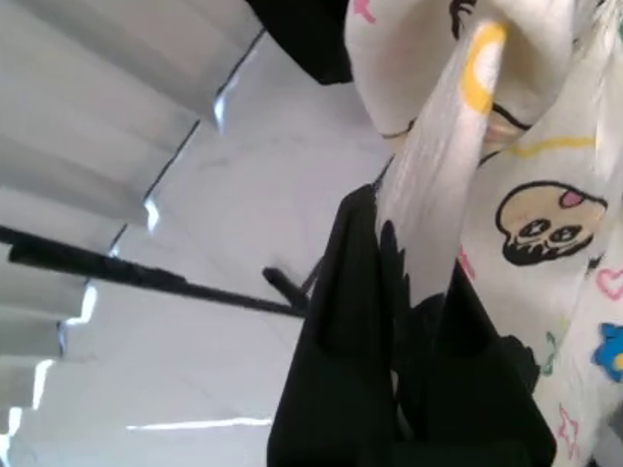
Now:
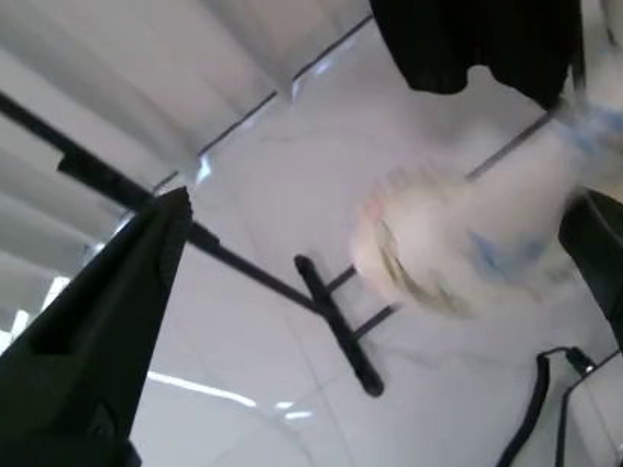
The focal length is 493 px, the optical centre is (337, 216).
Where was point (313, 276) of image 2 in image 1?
[285, 284]
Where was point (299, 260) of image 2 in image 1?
[267, 272]
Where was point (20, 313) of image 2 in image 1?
[12, 410]
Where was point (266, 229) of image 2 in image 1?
[229, 254]
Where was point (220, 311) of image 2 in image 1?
[209, 344]
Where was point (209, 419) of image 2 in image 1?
[230, 447]
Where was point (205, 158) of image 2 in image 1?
[150, 203]
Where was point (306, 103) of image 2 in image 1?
[232, 124]
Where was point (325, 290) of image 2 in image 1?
[300, 292]
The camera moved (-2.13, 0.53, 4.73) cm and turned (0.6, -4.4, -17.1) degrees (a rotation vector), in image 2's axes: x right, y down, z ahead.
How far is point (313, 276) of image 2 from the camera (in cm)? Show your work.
Same point in image 1: (285, 284)
Lens distortion: small
Corrected for the turn = (285, 284) rotated by (-0.6, 4.4, 17.1) degrees = (304, 276)
Parallax in x = 304 − 313 = -9 px, too small to triangulate
Depth by eye ≈ 123.6 cm
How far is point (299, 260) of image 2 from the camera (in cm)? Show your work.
Same point in image 1: (267, 272)
Lens distortion: small
Corrected for the turn = (267, 272) rotated by (-0.6, 4.4, 17.1) degrees = (291, 259)
Parallax in x = 291 − 299 = -8 px, too small to triangulate
Depth by eye ≈ 127.4 cm
